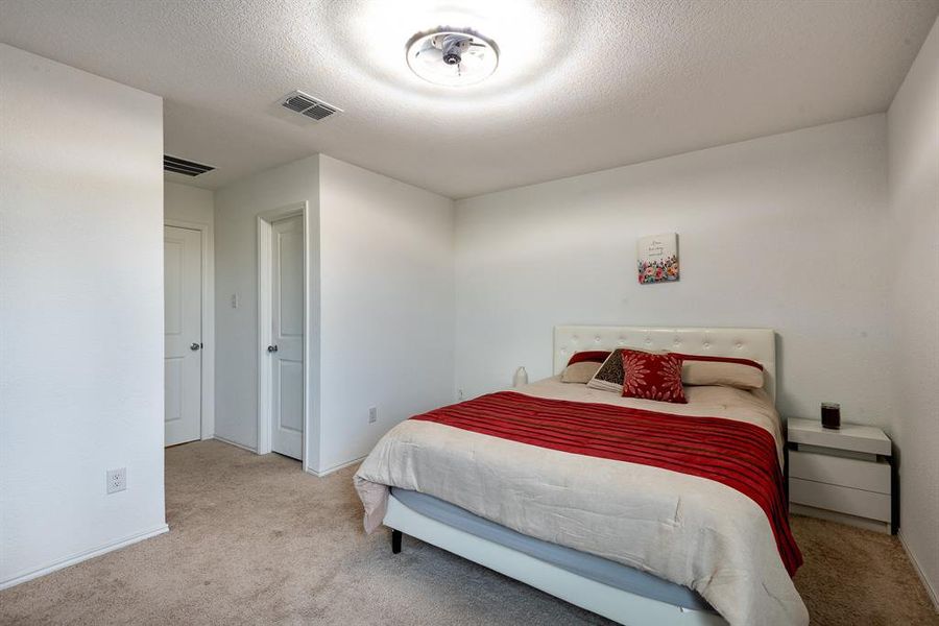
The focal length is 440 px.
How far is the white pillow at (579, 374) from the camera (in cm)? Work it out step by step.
Opposite edges: (559, 380), (601, 363)
Physical size ≈ 33.9 cm
Apparent size = √((601 − 559)² + (380 − 363)²) = 45 px
Distance from the camera = focal length × physical size / apparent size = 440 × 33.9 / 45 = 331.5 cm
